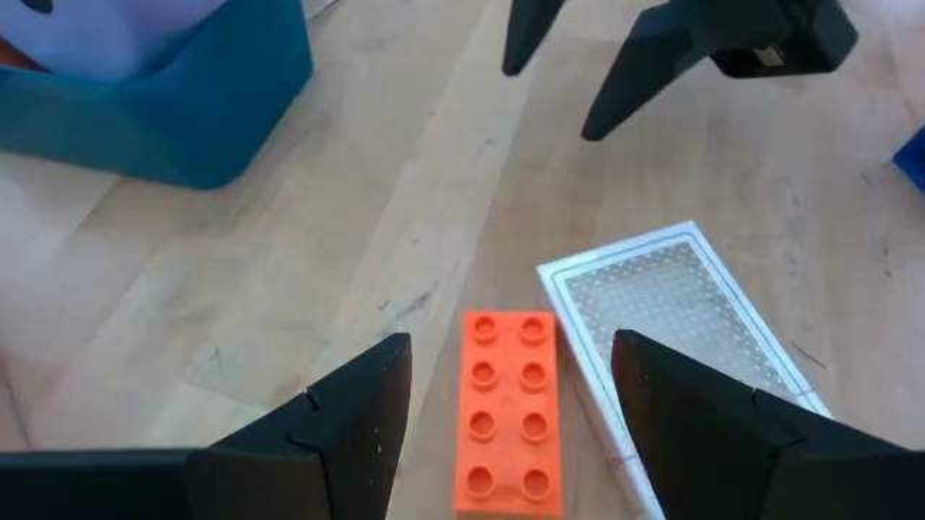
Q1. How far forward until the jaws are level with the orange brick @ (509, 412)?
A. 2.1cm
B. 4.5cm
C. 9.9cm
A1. A

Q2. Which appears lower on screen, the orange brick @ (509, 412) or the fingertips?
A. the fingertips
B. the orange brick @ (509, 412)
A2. B

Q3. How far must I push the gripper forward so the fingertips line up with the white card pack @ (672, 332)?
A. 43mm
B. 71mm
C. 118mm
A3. A

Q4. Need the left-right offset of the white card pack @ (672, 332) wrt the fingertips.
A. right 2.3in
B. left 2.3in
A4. A

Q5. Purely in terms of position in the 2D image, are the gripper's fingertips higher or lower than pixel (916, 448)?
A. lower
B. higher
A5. B

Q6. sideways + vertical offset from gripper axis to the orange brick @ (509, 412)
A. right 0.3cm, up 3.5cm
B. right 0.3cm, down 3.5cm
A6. B

